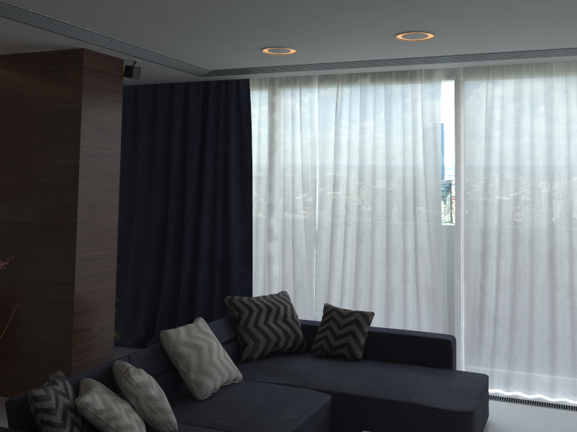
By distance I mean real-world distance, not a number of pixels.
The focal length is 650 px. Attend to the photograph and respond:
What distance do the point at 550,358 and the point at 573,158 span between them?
152cm

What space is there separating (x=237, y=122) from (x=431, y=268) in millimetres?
2201

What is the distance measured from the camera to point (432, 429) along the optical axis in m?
3.97

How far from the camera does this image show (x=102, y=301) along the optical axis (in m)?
5.02

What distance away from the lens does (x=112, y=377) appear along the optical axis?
366 cm

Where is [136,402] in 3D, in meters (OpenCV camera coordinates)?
(-0.75, 0.91, 3.37)

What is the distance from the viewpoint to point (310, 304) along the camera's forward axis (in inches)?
231

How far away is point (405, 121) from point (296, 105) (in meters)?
1.01

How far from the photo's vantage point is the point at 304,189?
19.1ft

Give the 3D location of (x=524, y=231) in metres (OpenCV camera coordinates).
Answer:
(1.84, 0.12, 5.09)

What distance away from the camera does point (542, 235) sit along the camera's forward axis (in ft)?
16.6

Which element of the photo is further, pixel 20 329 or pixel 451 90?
pixel 451 90

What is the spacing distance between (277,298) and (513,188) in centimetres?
203

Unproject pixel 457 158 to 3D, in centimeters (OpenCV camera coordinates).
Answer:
(140, -47, 537)

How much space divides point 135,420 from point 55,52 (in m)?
2.83

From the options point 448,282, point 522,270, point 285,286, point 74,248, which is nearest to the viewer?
point 74,248

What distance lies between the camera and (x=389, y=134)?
17.9 feet

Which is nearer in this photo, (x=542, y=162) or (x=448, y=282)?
(x=542, y=162)

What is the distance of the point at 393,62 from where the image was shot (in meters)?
4.95

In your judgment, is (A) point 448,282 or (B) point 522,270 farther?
(A) point 448,282

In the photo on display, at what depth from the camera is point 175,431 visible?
3438 millimetres

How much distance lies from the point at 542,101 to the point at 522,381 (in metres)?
2.17

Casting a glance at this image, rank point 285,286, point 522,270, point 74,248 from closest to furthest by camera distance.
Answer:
point 74,248 → point 522,270 → point 285,286
